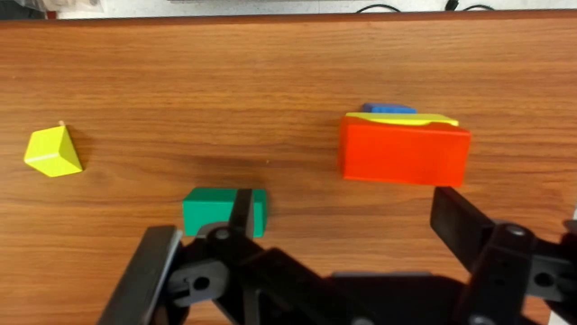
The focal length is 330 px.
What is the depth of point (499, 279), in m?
0.086
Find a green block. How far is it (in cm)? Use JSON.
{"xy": [207, 204], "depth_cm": 24.2}
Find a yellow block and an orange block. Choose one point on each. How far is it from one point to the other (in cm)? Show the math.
Yellow block: at (51, 156), depth ≈ 25.1 cm
Orange block: at (389, 152), depth ≈ 16.9 cm
Difference in the image plane ≈ 23.2 cm
Depth difference = 25.1 − 16.9 = 8.2 cm
Straight-line distance = √(difference in the image plane² + depth difference²) = √(23.2² + 8.2²) = 24.6 cm
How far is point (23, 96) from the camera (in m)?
0.261
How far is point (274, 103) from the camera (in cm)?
25.3
